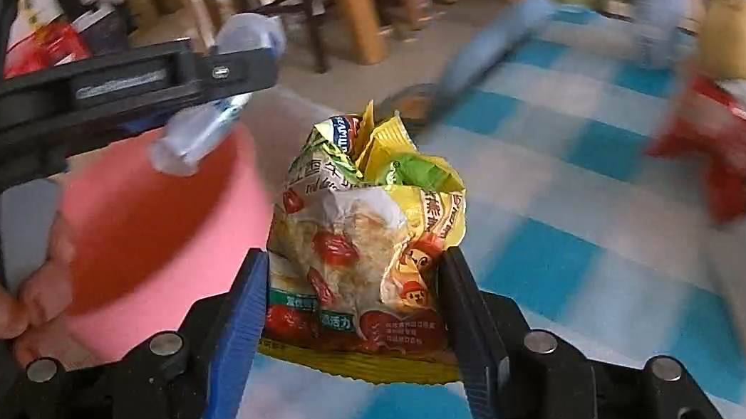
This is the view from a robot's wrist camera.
What's the actual width across the snack wrapper near <370, 210> in millimetres? Answer in JSON. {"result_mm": 48}
Estimate the camera's range to the snack wrapper near <370, 210>. Give it in millimetres. Answer in JSON. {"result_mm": 102}
Find the distance between the white bottle near <196, 129> and the camera. Give it in millimetres. Answer in JSON. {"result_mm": 186}
